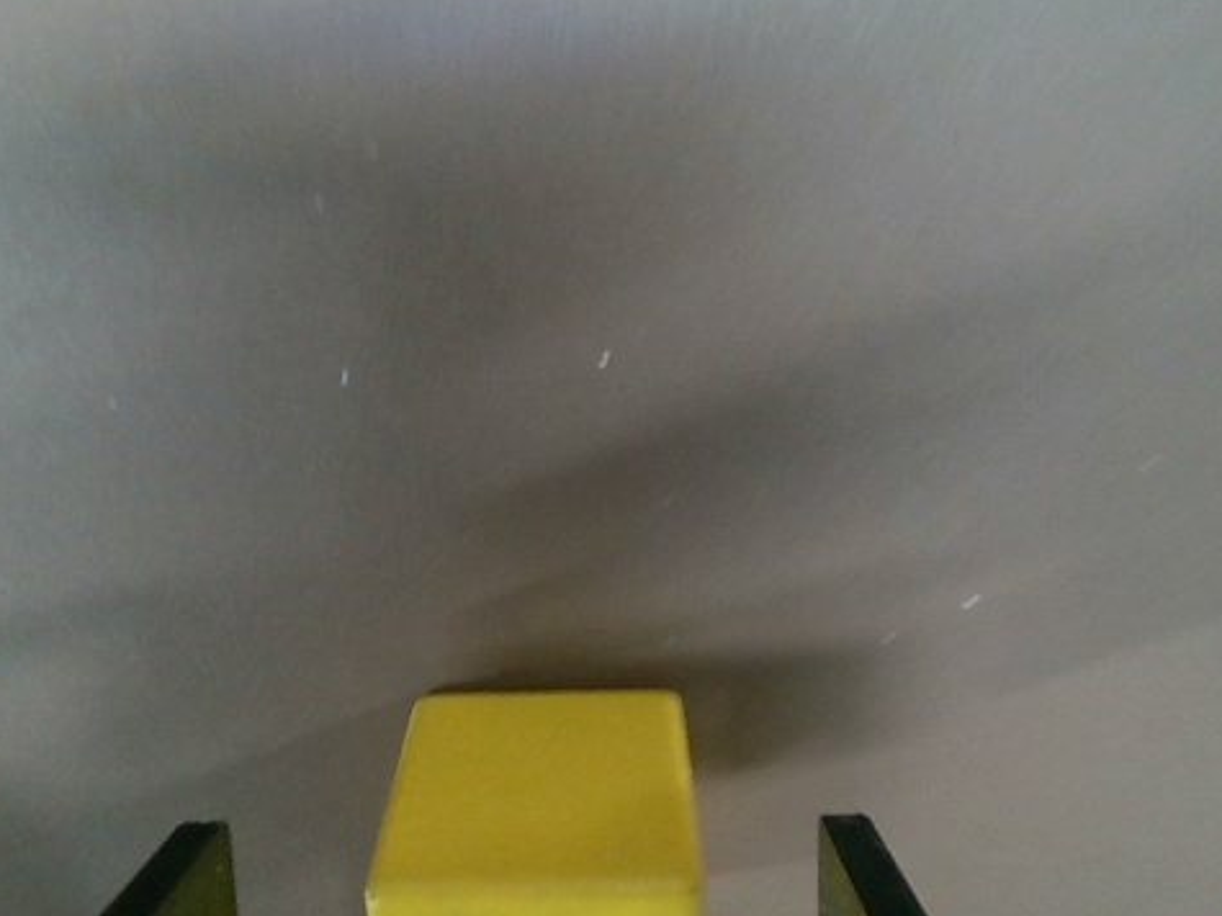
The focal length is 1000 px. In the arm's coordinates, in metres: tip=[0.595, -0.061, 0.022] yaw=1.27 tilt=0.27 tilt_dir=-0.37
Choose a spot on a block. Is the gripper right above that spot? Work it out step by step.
Block: at (536, 886)
Where the gripper would land: (527, 837)
Offset right in the image ≈ 0.003 m
Offset up in the image ≈ 0.004 m
Image right, in the arm's axes = (cos(yaw), sin(yaw)) = (cos(1.27), sin(1.27)) = (0.296, 0.955)
Image up, in the arm's axes = (-sin(yaw), cos(yaw)) = (-0.955, 0.296)
Move = offset right × image right + offset up × image up = 0.003 × (0.296, 0.955) + 0.004 × (-0.955, 0.296) = (-0.003, 0.004) m
New position = tip + move = (0.595, -0.061) + (-0.003, 0.004) = (0.592, -0.057) m
Length of the move = √((-0.003)² + 0.004²) = 0.005 m
Lined up (within 0.02 m)? 0.005 < 0.02, so yes
